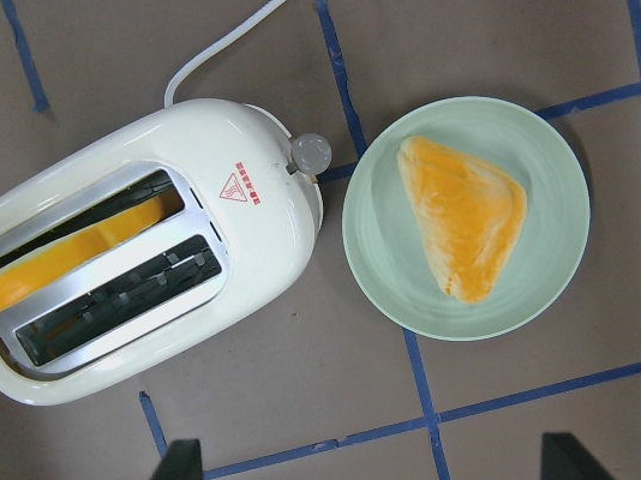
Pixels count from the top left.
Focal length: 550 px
Less than 0.33 metres between the lens and the spot at pixel 634,231? True or false? Answer: false
Less than 0.6 metres between the lens and the spot at pixel 12,215? True or false? Answer: true
Less than 0.28 metres between the lens and the spot at pixel 327,421? True or false? Answer: false
